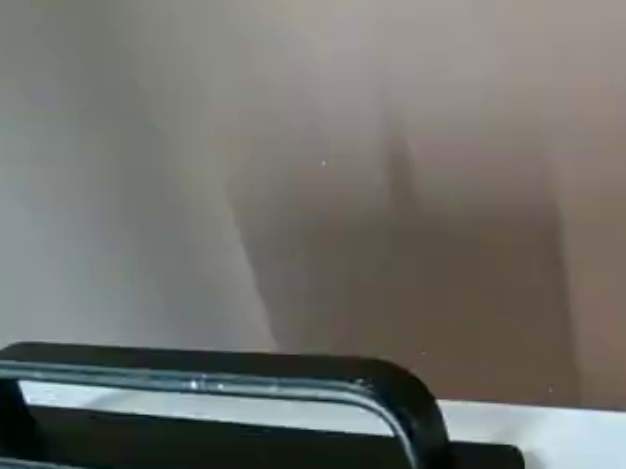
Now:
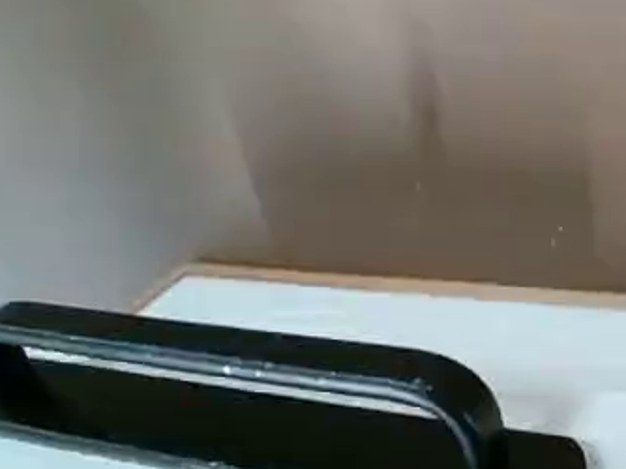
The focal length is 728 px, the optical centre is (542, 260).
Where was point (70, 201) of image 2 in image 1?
hidden
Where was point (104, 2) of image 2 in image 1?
[155, 206]
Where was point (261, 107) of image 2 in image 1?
[286, 289]
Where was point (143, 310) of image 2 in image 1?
hidden
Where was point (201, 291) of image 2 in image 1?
hidden
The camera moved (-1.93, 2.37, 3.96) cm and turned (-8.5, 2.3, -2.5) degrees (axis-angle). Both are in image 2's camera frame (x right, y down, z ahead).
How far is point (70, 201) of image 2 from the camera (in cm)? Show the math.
In image 1: hidden, so can't triangulate
Depth by eye ~ 40.4 cm
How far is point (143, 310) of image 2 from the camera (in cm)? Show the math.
In image 1: hidden, so can't triangulate
Depth by eye ~ 36.1 cm
